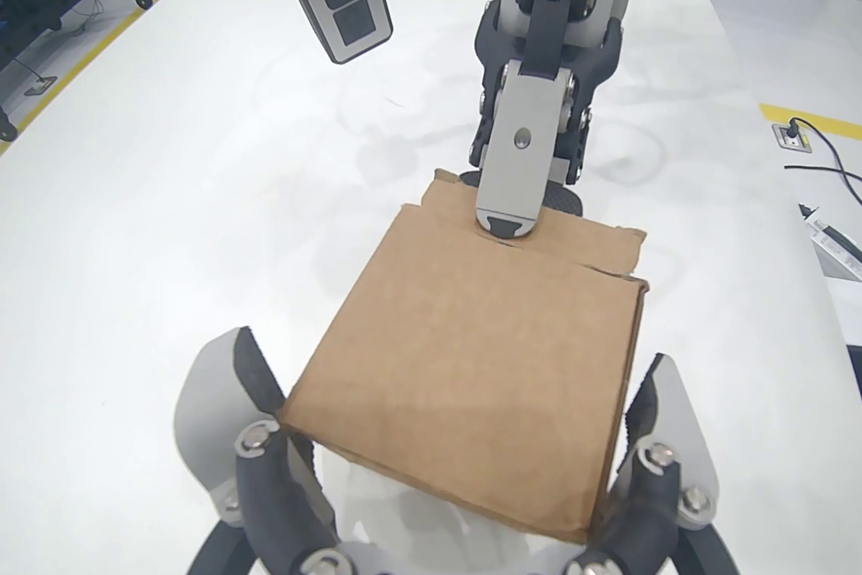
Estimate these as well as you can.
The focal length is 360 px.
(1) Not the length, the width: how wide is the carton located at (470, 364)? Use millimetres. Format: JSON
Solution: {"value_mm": 83}
